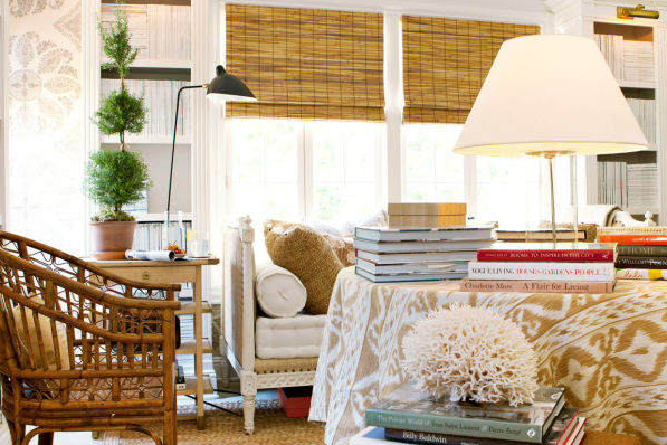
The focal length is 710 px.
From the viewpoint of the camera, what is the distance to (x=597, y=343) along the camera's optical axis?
51.8 inches

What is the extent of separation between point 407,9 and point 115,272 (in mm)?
2475

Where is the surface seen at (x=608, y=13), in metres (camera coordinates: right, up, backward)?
(1.75, 1.33, -4.41)

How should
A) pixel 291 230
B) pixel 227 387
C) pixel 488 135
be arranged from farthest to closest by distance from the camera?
1. pixel 227 387
2. pixel 291 230
3. pixel 488 135

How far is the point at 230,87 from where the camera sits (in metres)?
3.25

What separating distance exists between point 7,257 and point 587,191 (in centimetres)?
359

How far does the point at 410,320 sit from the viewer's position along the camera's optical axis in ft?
4.76

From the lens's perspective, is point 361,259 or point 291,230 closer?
point 361,259

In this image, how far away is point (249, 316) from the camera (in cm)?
302

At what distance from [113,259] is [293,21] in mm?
1892

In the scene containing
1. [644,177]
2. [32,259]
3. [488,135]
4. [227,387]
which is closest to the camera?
[488,135]

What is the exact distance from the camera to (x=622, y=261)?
4.93 feet

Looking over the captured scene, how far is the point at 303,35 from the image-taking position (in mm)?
4298

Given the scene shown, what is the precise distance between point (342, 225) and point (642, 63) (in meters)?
2.31

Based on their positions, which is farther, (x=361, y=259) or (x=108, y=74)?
(x=108, y=74)

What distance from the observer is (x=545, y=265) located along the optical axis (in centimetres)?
142

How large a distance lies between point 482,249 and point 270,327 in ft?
5.57

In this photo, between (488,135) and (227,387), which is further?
(227,387)

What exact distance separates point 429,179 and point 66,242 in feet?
7.14

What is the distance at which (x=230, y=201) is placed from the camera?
4.24 meters

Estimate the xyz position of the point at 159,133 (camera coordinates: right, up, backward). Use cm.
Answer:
(-93, 48, -394)

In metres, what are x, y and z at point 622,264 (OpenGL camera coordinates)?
(0.63, -0.09, -1.50)

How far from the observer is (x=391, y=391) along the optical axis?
133 centimetres
